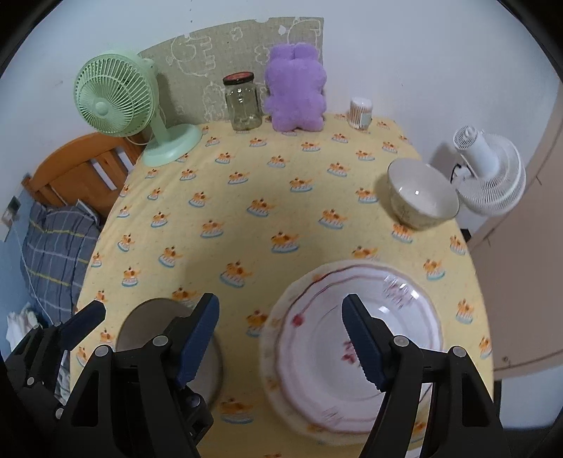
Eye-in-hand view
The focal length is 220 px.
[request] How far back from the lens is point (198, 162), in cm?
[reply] 42.3 cm
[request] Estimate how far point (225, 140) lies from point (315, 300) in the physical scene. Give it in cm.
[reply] 41.8 cm
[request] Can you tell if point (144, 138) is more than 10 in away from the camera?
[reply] yes
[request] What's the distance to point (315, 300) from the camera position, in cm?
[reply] 21.4 cm
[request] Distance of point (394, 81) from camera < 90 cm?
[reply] yes
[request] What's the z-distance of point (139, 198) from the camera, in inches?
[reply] 15.1 in
